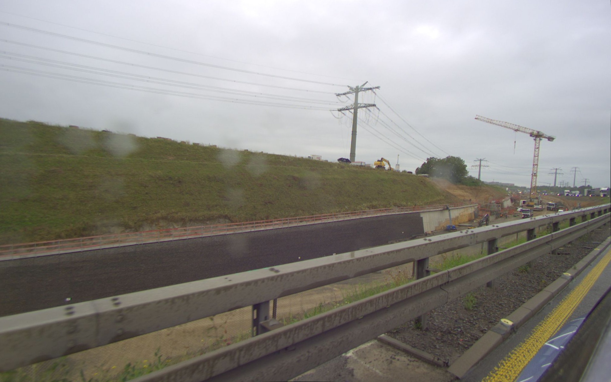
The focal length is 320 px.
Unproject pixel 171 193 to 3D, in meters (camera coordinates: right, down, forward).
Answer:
(-19.55, 0.85, 47.60)

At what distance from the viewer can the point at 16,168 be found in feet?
133

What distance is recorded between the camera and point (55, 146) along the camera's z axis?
49.1m

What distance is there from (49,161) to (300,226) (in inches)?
1452

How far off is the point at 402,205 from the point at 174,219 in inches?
2167

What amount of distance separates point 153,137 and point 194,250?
31.9 meters

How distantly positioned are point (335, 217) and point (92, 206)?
36949 millimetres

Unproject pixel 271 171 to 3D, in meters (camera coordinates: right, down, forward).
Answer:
(-6.20, -3.18, 65.26)

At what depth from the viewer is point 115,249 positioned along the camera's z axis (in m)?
35.3

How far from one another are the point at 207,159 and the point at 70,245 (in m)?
30.9

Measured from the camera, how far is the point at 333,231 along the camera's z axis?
186ft

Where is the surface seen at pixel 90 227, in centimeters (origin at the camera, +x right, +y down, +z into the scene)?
(-2465, 453, 3685)

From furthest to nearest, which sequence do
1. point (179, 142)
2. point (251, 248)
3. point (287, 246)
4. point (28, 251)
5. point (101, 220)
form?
point (179, 142) > point (287, 246) > point (251, 248) > point (101, 220) > point (28, 251)

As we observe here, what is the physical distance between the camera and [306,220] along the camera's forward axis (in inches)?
2204

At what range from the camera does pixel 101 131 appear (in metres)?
56.4

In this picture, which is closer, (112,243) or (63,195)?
(112,243)

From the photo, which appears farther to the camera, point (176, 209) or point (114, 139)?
point (114, 139)

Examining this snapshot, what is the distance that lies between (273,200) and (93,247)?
28.9m

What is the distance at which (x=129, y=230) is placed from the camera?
129 ft

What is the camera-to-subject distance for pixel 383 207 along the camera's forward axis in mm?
73218

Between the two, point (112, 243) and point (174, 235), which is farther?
point (174, 235)

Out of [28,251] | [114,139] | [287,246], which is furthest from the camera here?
[114,139]

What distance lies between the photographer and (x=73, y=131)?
53279 mm
